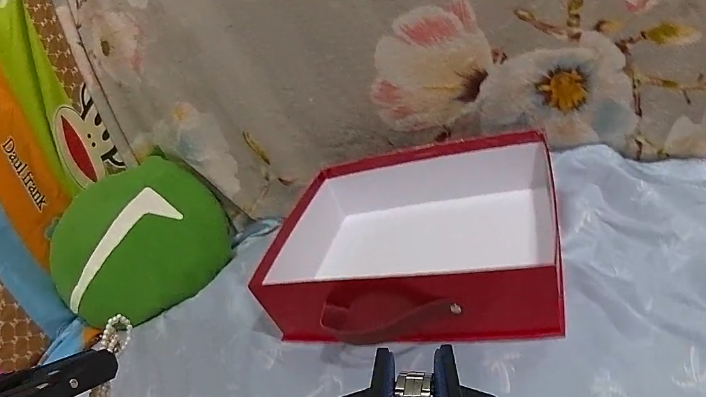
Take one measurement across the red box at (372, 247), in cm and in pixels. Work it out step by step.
Real span ≈ 35.6 cm
Edges: (264, 256), (558, 232)
Apparent span = √((558 - 264)² + (256 - 232)²) = 295 px
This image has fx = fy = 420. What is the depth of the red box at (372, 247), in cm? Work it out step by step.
Distance from the camera = focal length × real span / apparent span = 420 × 35.6 / 295 = 50.7 cm
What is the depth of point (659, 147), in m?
0.517
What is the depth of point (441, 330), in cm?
41.5
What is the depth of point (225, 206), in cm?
74.8
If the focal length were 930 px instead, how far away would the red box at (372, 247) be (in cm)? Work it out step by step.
Distance from the camera = focal length × real span / apparent span = 930 × 35.6 / 295 = 112.2 cm
